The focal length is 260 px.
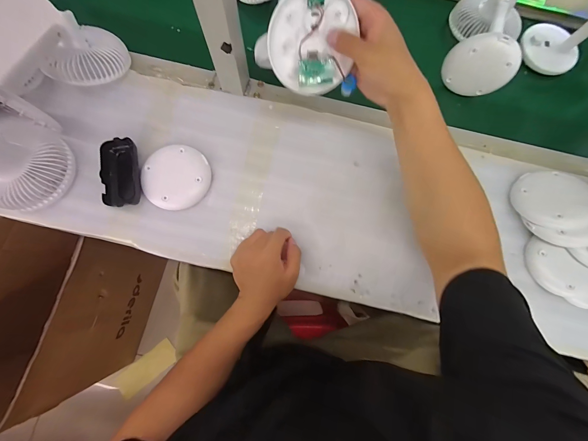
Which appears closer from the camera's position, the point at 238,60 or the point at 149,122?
the point at 238,60

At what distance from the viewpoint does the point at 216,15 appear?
325mm

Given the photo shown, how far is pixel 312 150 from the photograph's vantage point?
1.470 ft

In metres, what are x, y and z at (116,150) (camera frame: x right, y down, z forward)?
(-0.293, -0.115, 0.428)

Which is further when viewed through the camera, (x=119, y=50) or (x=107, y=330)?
(x=107, y=330)

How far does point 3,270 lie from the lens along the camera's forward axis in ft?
2.738

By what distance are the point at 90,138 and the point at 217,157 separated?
0.216 m

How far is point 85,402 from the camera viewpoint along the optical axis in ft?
3.859

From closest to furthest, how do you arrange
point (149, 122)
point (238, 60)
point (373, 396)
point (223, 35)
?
point (373, 396) → point (223, 35) → point (238, 60) → point (149, 122)

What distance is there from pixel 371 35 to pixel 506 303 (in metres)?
0.333

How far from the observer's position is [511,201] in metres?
0.444

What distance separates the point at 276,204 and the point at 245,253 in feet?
0.329

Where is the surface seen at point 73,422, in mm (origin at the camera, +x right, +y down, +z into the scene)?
(-970, 886, 1141)

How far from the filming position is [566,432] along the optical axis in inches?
6.18

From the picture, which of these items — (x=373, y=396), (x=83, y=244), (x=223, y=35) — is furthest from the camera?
(x=83, y=244)

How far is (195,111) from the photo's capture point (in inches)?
17.66

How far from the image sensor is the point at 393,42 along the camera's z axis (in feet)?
1.018

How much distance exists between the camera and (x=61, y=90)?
17.94 inches

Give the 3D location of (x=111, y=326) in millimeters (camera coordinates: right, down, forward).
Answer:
(-611, 354, 872)

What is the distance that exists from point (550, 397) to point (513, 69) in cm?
47.5

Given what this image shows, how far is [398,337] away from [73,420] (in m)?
1.488

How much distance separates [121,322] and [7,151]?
74.6 cm

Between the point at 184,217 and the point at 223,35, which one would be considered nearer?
the point at 223,35
